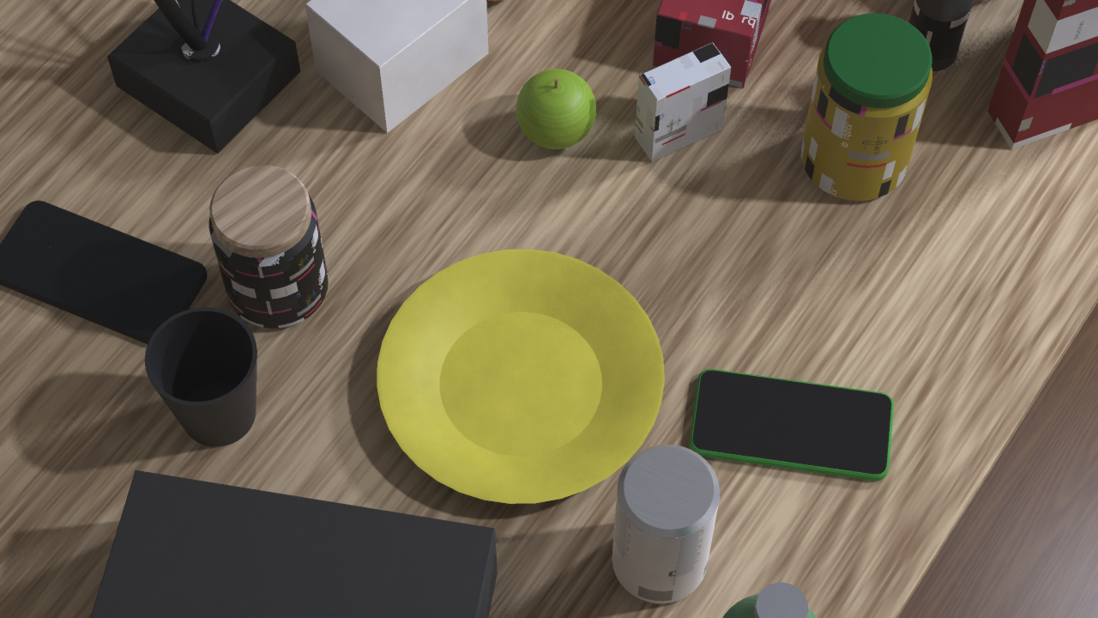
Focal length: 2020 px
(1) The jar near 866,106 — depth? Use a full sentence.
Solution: The depth at the jar near 866,106 is 4.8 feet.
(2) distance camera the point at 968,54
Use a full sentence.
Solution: From where the picture was taken, the point at 968,54 is about 5.3 feet away.
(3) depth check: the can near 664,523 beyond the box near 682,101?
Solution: No.
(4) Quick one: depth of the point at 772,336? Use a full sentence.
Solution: Measured from the camera, the point at 772,336 is 4.9 feet away.
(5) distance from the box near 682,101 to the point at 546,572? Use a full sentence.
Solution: Going straight from the box near 682,101 to the point at 546,572 covers 1.2 feet.
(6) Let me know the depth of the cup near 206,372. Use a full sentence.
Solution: The cup near 206,372 appears at a camera distance of 4.8 feet.
